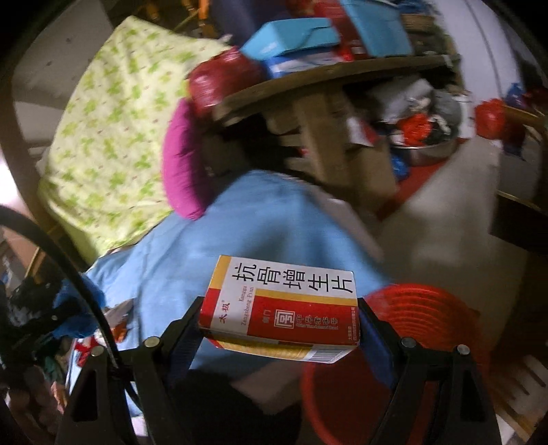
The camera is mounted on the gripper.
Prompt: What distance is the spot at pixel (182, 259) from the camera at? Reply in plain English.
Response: Along the camera's viewing axis, the spot at pixel (182, 259) is 18.1 inches out.

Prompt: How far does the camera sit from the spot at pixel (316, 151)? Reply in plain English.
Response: The camera is separated from the spot at pixel (316, 151) by 22.7 inches.

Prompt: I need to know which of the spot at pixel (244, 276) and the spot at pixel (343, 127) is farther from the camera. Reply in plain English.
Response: Between the spot at pixel (244, 276) and the spot at pixel (343, 127), the more distant from the lens is the spot at pixel (343, 127).

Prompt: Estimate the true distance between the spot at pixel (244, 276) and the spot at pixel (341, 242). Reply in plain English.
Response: The spot at pixel (341, 242) lies at a distance from the spot at pixel (244, 276) of about 8.4 inches.

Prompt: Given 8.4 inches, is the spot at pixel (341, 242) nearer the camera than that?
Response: No

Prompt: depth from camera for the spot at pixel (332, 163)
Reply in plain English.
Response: The spot at pixel (332, 163) appears at a camera distance of 24.2 inches.

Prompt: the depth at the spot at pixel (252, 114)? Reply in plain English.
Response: The spot at pixel (252, 114) appears at a camera distance of 18.2 inches.

